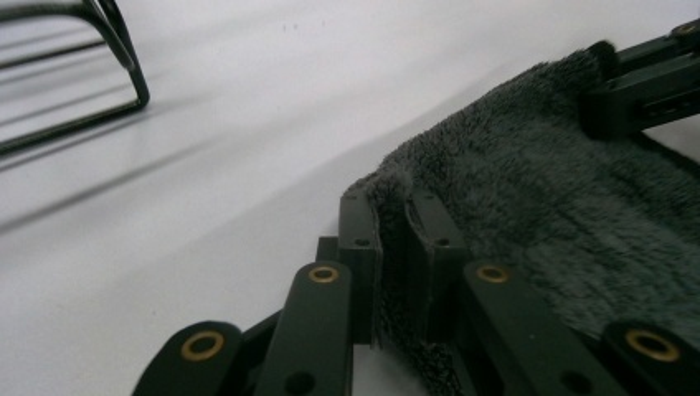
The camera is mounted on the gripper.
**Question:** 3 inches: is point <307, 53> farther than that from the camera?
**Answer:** Yes.

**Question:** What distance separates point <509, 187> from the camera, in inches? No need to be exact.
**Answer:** 5 inches.

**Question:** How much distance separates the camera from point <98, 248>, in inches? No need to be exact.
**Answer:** 4 inches.

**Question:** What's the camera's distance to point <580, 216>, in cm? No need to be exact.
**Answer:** 12 centimeters.

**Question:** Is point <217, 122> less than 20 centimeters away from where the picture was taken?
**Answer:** Yes.

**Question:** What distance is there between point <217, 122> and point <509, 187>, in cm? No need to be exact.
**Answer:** 11 centimeters.

